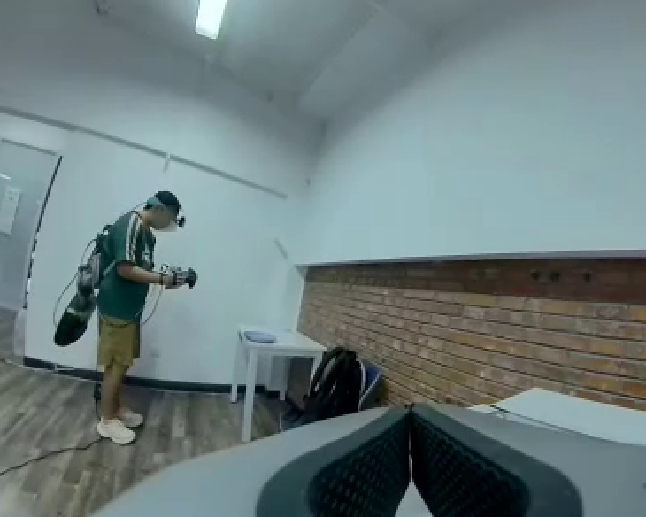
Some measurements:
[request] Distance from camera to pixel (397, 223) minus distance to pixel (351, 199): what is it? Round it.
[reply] about -0.6m
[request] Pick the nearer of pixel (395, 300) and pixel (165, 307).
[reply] pixel (395, 300)
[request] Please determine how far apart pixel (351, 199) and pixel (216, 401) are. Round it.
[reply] about 2.1m
